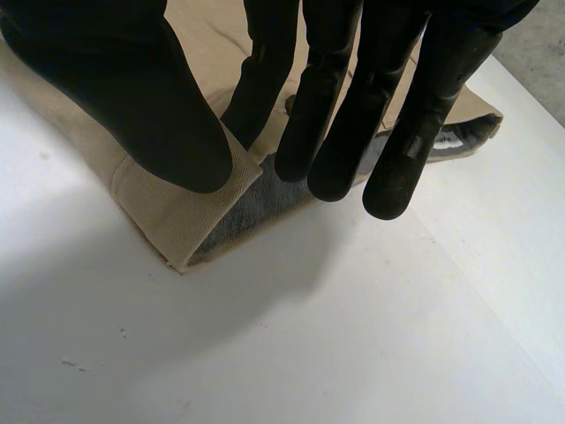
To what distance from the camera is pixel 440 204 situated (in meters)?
0.24

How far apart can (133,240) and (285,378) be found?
8.3 centimetres

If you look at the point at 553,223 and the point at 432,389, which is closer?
the point at 432,389

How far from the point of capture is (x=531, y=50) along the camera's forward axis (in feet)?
1.91

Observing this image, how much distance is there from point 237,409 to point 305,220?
9.2 cm

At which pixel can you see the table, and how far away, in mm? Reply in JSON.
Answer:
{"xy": [265, 336], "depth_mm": 144}

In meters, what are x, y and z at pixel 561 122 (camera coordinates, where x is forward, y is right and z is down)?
(0.585, 0.480, -0.147)

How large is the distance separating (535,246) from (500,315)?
0.10 m

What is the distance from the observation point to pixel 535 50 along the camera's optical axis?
579mm

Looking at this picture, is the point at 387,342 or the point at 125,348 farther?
the point at 387,342

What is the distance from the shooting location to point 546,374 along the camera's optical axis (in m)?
0.20

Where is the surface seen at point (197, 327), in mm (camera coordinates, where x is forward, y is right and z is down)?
(135, -32, 46)

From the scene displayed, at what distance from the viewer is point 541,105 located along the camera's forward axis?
0.59m

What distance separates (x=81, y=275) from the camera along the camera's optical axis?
0.13m

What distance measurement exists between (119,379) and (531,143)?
1.621 feet

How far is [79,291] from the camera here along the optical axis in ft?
0.41

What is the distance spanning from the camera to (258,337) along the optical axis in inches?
5.61

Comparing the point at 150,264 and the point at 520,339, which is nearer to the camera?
the point at 150,264
